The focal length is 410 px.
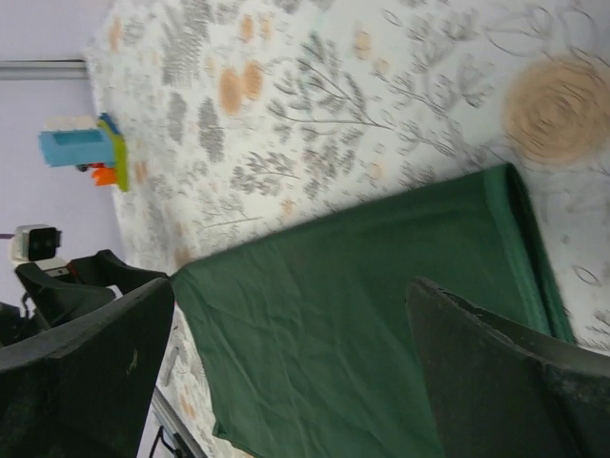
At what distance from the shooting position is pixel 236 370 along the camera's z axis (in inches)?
18.28

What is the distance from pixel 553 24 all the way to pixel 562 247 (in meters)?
0.08

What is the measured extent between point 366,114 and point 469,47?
66 mm

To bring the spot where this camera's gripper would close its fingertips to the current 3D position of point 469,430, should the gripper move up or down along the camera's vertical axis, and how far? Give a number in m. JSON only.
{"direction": "down", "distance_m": 0.028}

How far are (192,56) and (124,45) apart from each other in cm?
24.1

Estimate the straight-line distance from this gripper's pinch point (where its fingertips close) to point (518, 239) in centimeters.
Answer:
9.5

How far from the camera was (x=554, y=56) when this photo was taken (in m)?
0.15

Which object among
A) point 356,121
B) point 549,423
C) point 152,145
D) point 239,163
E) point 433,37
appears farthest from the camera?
point 152,145

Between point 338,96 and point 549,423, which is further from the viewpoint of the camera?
point 338,96

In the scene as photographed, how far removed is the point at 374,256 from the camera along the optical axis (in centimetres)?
24.3

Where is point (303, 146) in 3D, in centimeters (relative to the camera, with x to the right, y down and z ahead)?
(-0.1, -5.6, 28.2)

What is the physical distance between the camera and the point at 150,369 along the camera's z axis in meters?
0.12

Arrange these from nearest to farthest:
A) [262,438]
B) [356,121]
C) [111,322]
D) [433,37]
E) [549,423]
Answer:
[549,423] → [111,322] → [433,37] → [356,121] → [262,438]

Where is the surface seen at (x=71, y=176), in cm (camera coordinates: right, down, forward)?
(-49.0, -11.1, 84.3)

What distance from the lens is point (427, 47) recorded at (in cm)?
19.0

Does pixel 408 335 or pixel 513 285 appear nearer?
pixel 513 285

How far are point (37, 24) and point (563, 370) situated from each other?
79.0 cm

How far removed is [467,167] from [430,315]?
3.49 inches

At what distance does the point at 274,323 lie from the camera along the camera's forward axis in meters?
0.36

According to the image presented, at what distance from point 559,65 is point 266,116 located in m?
0.20

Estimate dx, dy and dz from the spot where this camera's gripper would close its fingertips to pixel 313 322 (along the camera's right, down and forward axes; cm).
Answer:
(1.2, 5.0, 16.3)

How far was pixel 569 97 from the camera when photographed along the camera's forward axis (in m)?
0.15

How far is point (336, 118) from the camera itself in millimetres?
249

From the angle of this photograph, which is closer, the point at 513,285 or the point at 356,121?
the point at 513,285

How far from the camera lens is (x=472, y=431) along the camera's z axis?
9.6 centimetres

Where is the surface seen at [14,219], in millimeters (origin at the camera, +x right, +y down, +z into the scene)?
(-575, -18, 791)

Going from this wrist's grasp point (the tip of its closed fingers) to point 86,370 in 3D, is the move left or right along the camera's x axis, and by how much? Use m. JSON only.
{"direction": "left", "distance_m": 0.041}
